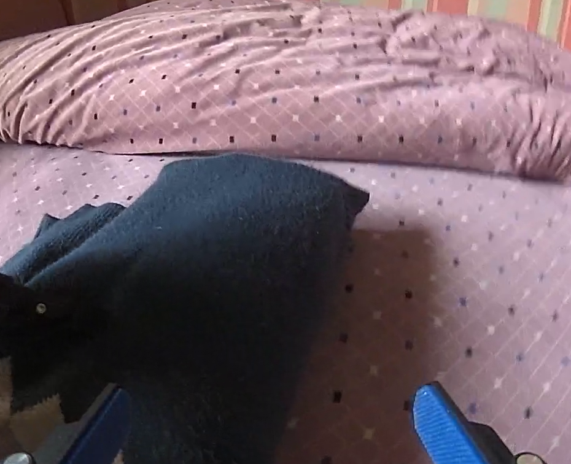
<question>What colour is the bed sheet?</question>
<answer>The bed sheet is a pinkish purple.</answer>
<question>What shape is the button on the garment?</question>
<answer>The button is round.</answer>
<question>The navy knitted garment located at (209, 304) is less than 26 centimetres from camera, true? Answer yes or no.</question>
<answer>Yes</answer>
<question>Pick the nearer of the purple bed located at (547, 304) and the rolled purple duvet located at (332, 77).</question>
<answer>The purple bed</answer>
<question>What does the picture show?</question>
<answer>A dark knitted garment lies on a bed with patterned bedding bunched up behind it, and two gripper tips show at the bottom edge.</answer>
